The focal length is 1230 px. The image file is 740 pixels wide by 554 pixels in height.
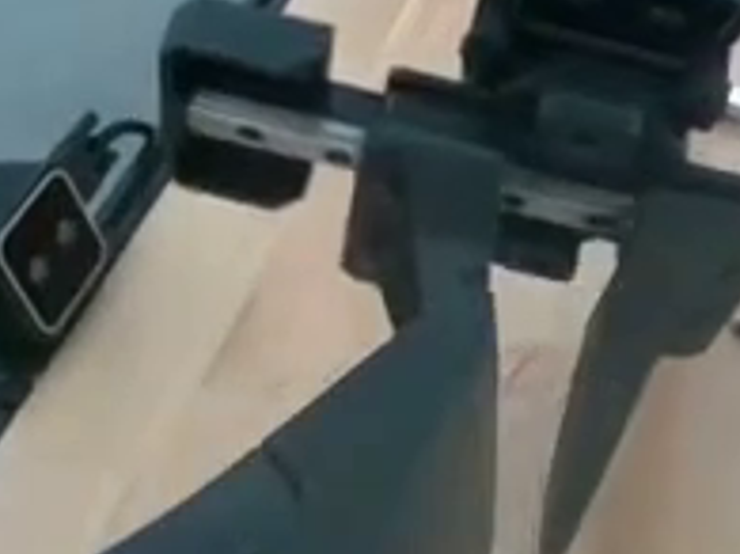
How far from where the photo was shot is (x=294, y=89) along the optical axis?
0.267 m

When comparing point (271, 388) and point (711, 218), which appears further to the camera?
point (271, 388)

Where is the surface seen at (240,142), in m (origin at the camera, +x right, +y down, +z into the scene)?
(-0.029, -0.032, 0.289)

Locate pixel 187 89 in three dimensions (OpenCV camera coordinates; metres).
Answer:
(-0.039, -0.041, 0.275)

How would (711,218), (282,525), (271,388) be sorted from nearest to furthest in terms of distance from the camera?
(282,525) → (711,218) → (271,388)

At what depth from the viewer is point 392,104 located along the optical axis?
26.6 cm

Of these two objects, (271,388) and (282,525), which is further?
(271,388)

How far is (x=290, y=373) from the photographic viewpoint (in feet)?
1.369

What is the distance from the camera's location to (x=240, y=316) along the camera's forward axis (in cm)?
44.0

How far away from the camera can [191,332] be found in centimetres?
43.8

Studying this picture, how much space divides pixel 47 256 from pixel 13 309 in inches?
0.83

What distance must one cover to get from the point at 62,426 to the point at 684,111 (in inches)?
9.59

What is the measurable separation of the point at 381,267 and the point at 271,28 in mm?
58

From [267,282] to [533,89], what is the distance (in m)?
0.205

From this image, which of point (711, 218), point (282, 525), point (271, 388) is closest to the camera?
point (282, 525)

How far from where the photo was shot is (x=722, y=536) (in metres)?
0.344

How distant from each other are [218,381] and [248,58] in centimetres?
17.9

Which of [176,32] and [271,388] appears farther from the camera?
[271,388]

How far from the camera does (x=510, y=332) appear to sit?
410 mm

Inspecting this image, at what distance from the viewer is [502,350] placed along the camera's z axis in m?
0.405

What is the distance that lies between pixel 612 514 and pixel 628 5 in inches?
6.70

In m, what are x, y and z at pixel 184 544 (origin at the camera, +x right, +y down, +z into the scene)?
(-0.009, 0.013, 0.065)

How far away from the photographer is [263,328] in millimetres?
433
